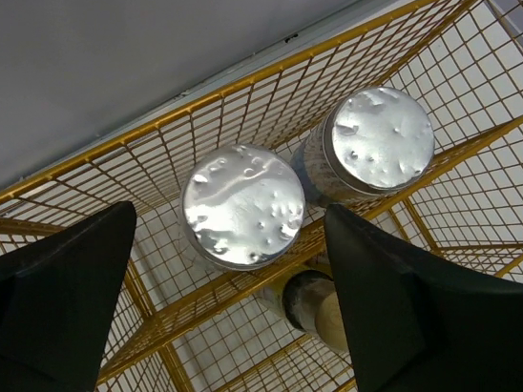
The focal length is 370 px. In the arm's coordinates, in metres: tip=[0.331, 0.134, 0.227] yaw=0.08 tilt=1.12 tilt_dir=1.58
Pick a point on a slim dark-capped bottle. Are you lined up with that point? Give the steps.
Slim dark-capped bottle: pixel (309, 300)
Going straight down, the gripper lands at: (224, 217)
Error right in the image ≈ 0.045 m
Error up in the image ≈ -0.039 m
Image right, in the arm's axes = (cos(yaw), sin(yaw)) = (cos(0.08), sin(0.08)) = (0.997, 0.080)
Image up, in the arm's axes = (-sin(yaw), cos(yaw)) = (-0.080, 0.997)
Move = error right · image right + error up · image up = 0.045 · (0.997, 0.080) + (-0.039) · (-0.080, 0.997) = (0.048, -0.035) m
New position = tip + move = (0.331, 0.134) + (0.048, -0.035) = (0.379, 0.099) m
Length of the move = √(0.048² + (-0.035)²) = 0.059 m
Lined up (within 0.02 m)? 0.059 ≥ 0.02, so no
